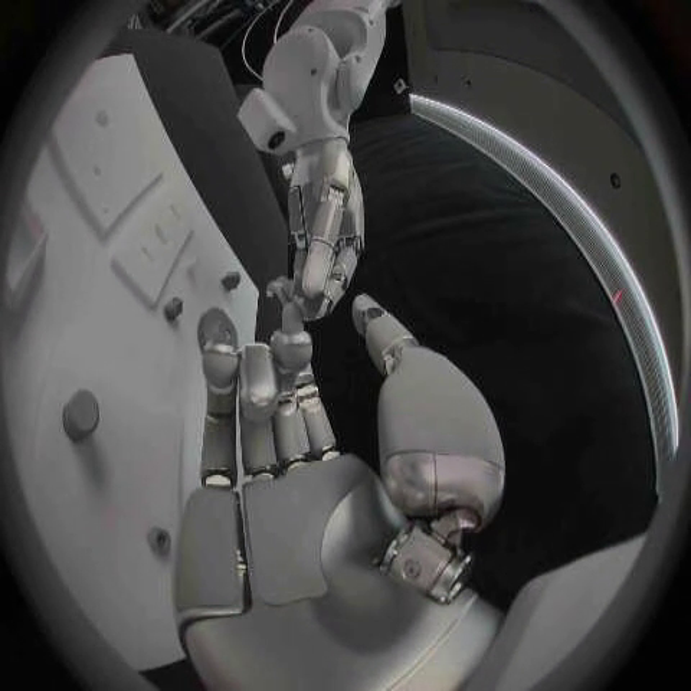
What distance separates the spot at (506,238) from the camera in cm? 70.8cm
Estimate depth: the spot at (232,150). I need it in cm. 30.8cm
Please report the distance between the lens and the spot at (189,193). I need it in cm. 17.4cm
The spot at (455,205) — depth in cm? 86.0cm
